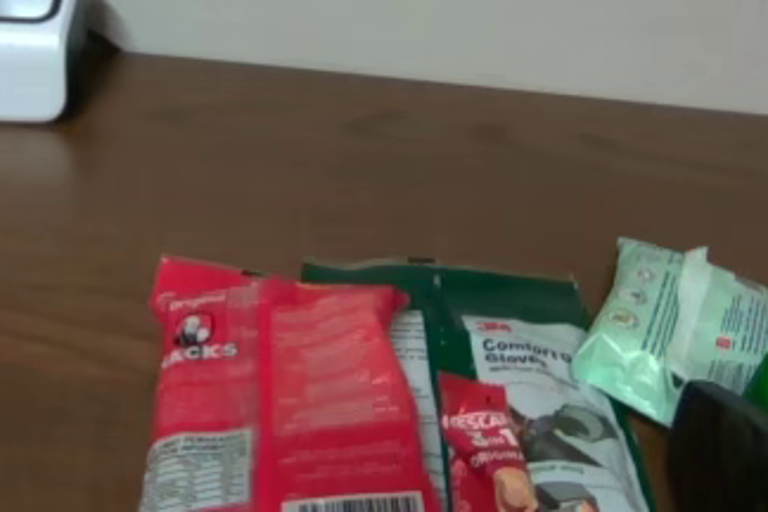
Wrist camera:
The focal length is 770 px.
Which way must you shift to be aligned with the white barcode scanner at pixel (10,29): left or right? Confirmed: left.
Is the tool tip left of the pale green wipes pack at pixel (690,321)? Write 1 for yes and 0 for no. 1
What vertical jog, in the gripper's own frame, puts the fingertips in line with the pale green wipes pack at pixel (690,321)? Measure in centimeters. The gripper should go 13 centimeters down.
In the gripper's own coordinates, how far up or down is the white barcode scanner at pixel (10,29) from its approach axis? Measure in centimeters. Shift 5 centimeters down.
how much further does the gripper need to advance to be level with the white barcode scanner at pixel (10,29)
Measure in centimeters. 41 centimeters or so.
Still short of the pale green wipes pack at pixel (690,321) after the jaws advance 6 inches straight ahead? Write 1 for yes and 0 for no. 1
